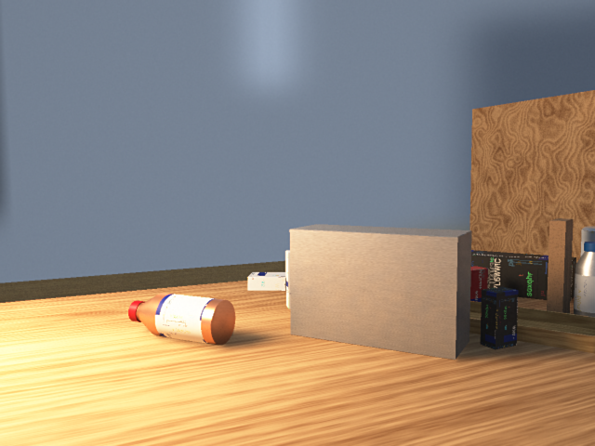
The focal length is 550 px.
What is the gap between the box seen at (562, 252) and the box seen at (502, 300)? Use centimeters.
about 15.7 centimeters

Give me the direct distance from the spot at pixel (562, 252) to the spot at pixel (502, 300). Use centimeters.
about 19.7 centimeters

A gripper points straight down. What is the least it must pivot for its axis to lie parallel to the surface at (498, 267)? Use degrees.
about 0 degrees

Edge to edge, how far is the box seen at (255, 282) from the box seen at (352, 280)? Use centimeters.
about 22.5 centimeters

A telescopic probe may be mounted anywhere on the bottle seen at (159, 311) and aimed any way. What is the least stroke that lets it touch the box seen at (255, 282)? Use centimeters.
about 27.9 centimeters

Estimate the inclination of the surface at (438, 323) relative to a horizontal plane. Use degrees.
about 90 degrees

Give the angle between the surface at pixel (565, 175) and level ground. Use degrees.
about 90 degrees

